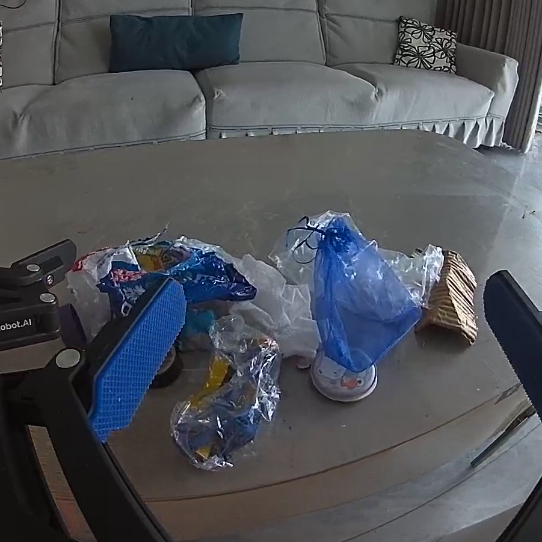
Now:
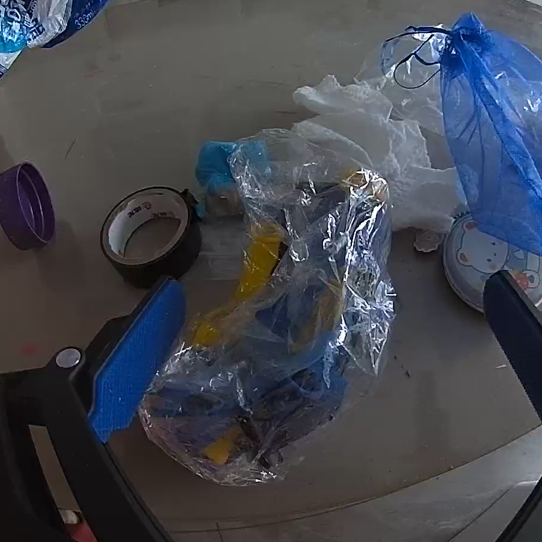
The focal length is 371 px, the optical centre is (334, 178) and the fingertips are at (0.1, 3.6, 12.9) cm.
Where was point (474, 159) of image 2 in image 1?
[325, 318]
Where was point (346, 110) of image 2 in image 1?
[259, 288]
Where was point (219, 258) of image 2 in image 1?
[192, 371]
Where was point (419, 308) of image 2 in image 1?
[298, 395]
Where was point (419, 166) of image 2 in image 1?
[303, 318]
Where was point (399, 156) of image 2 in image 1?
[290, 313]
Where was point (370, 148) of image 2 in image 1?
[272, 312]
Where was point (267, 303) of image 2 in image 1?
[223, 392]
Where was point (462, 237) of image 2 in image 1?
[321, 360]
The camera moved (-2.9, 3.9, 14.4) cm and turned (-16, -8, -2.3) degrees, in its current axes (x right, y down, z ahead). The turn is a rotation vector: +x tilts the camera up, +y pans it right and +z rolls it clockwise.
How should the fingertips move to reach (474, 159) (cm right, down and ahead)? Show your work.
Match in image 1: (325, 318)
Lens distortion: too large to triangulate
Depth ≈ 14.8 cm
Right of the camera ≈ 5.9 cm
Down from the camera ≈ -0.8 cm
From the fingertips = (right, down, depth) - fingertips = (5.9, -0.8, 14.8) - (0.1, 3.6, 12.9) = (5.8, -4.4, 1.9) cm
Between the fingers? no
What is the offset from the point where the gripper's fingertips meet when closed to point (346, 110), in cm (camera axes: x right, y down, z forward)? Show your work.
Match in image 1: (259, 288)
Lens distortion: too large to triangulate
Depth ≈ 19.1 cm
Right of the camera = (x - centre x) * depth / focal length = (346 - 334) * 19.1 / 371 = 0.6 cm
Down from the camera = (y - centre y) * depth / focal length = (110 - 178) * 19.1 / 371 = -3.5 cm
From the fingertips = (right, down, depth) - fingertips = (0.6, -3.5, 19.1) - (0.1, 3.6, 12.9) = (0.5, -7.1, 6.2) cm
Between the fingers? no
